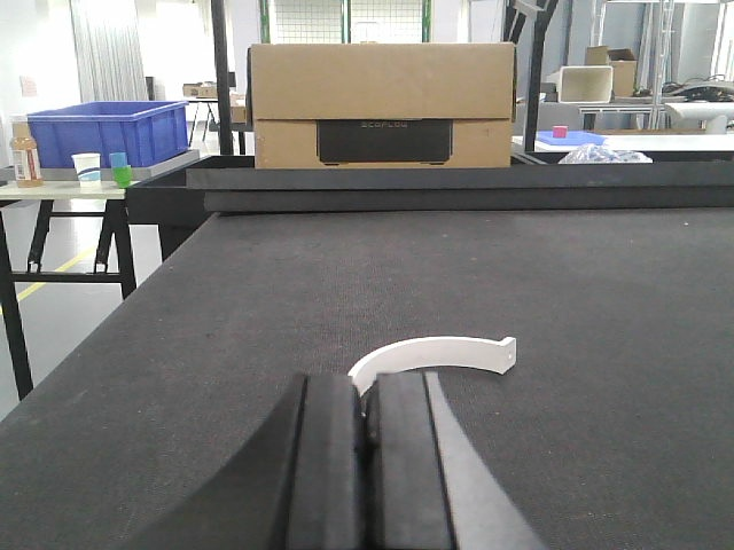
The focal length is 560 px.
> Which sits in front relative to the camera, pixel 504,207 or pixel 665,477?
pixel 665,477
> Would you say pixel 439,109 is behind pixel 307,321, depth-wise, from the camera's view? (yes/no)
yes
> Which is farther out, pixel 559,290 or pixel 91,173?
pixel 91,173
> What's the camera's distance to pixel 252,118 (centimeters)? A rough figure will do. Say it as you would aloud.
one hundred thirteen centimetres
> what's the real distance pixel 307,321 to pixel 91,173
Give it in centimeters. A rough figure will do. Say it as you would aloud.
one hundred eleven centimetres
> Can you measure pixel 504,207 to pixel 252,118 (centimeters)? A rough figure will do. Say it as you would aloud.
fifty-two centimetres
